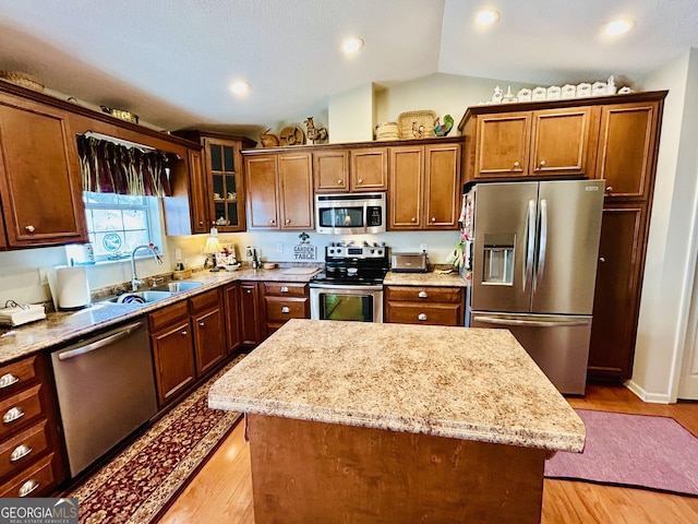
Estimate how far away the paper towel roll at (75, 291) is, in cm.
214.3
